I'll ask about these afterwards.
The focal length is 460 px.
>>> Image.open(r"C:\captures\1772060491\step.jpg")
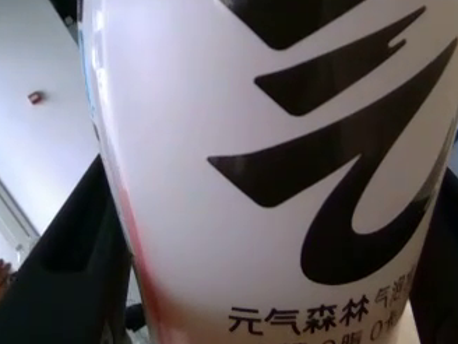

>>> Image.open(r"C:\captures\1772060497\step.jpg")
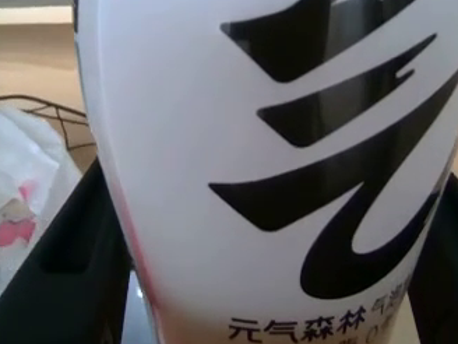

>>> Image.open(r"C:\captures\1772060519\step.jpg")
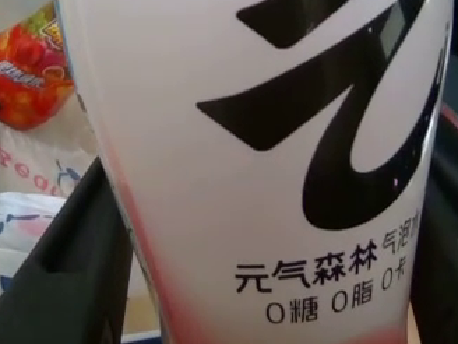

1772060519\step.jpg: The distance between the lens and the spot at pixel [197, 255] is 7 cm.
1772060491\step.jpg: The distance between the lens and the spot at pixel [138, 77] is 6 cm.
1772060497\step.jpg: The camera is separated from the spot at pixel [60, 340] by 7 cm.
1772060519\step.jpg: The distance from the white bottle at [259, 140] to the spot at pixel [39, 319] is 4 cm.
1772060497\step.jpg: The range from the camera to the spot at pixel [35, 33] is 64 cm.
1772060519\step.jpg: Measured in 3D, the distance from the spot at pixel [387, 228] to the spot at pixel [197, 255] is 3 cm.
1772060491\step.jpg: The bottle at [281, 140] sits 6 cm from the camera.
